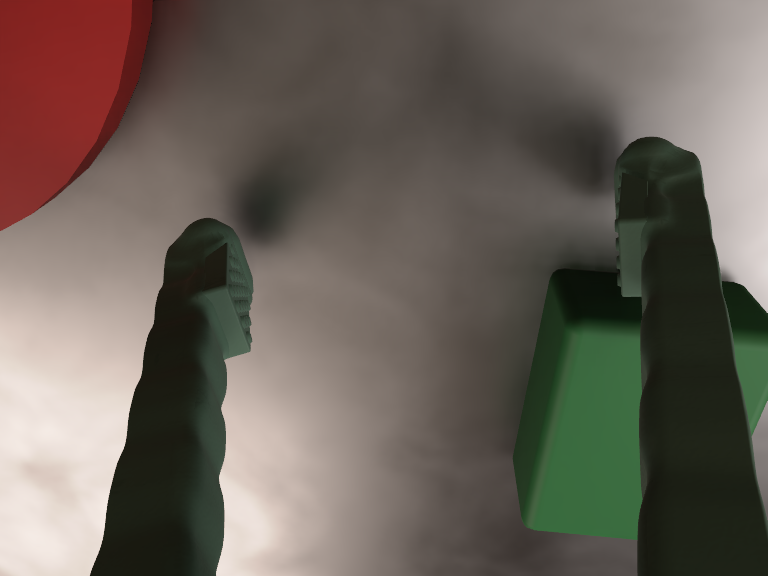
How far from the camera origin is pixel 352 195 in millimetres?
179

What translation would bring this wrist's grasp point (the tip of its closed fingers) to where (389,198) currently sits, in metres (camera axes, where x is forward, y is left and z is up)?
(0.006, 0.009, 0.007)

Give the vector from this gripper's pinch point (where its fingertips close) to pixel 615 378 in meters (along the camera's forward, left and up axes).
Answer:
(-0.009, -0.048, -0.040)

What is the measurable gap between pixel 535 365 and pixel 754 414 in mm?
57

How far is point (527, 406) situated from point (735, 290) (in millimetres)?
66

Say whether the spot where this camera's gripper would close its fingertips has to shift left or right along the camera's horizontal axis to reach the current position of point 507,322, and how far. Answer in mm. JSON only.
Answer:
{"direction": "right", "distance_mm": 27}

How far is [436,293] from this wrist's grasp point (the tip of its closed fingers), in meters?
0.028

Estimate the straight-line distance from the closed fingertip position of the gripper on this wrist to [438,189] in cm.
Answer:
1.1

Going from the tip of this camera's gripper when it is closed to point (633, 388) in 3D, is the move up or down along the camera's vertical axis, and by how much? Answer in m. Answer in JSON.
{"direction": "down", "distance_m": 0.043}

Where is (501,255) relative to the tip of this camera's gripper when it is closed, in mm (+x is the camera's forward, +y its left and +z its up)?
(12, -23, -8)

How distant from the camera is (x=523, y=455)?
19.8 cm

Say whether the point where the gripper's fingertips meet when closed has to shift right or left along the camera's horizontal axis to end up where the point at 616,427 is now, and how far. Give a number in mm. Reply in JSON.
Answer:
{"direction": "right", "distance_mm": 51}

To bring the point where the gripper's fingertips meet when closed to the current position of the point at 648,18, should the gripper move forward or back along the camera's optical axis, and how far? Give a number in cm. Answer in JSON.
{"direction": "back", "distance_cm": 2.0}

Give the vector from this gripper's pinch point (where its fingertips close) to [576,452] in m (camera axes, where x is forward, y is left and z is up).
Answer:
(0.004, -0.042, -0.062)

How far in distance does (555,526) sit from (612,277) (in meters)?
0.075

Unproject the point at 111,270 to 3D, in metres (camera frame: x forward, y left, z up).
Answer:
(0.195, 0.082, 0.005)

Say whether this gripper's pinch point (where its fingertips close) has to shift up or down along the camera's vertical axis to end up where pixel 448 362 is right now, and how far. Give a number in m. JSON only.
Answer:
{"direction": "down", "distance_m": 0.041}

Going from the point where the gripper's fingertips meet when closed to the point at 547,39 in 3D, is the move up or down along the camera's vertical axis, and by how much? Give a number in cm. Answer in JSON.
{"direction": "up", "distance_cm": 4.2}

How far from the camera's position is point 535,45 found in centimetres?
15.7

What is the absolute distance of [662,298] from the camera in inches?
4.09
